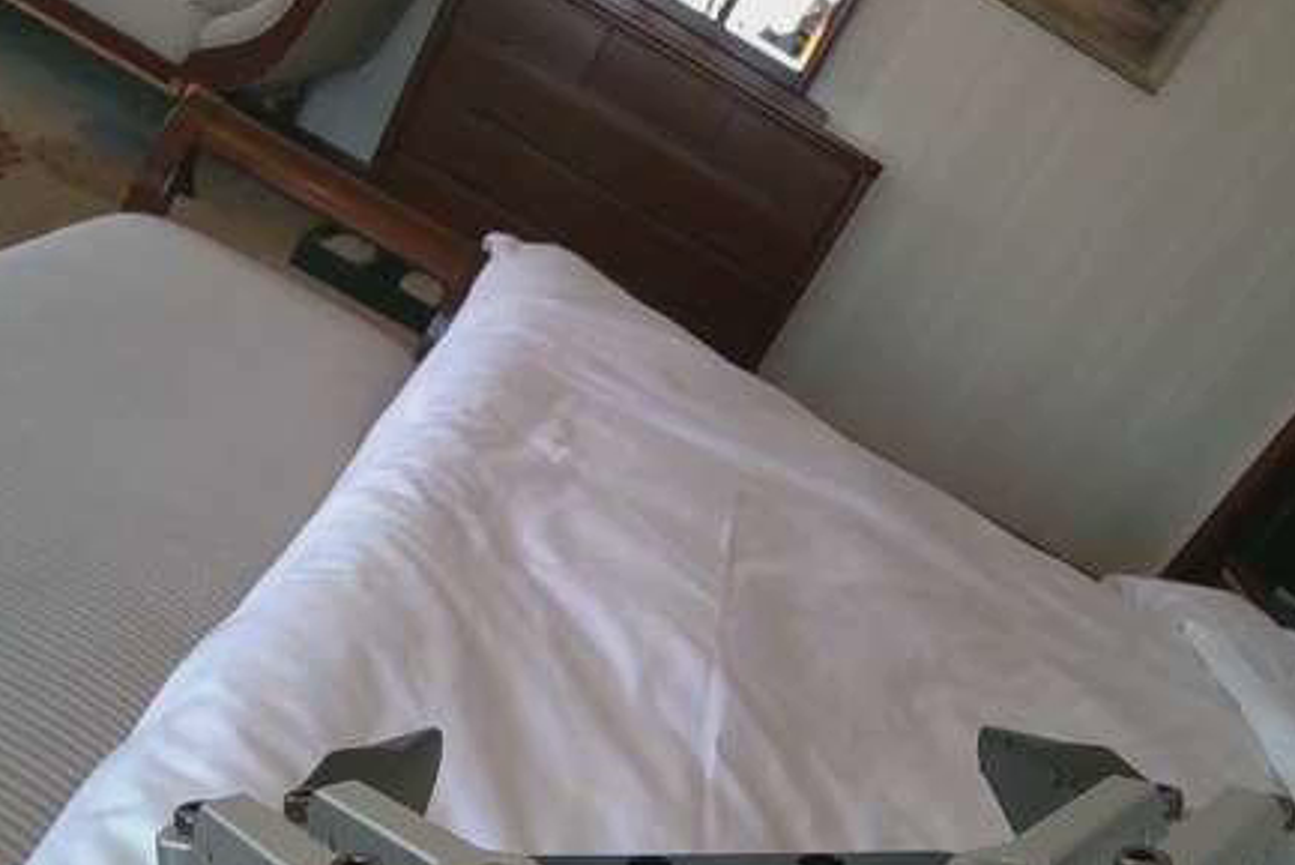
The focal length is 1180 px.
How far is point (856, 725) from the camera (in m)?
0.974
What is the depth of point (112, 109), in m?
3.101
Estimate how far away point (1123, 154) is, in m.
3.409
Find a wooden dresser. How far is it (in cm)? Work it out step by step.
Position in the image: (566, 121)
Edges: (421, 51), (827, 244)
Span in the image = √((827 − 421)² + (244 − 51)²) = 450 px
Real span ≈ 115.0 cm
Distance from the camera = focal length × real span ÷ span in the image = 1180 × 115.0 ÷ 450 = 301.6 cm
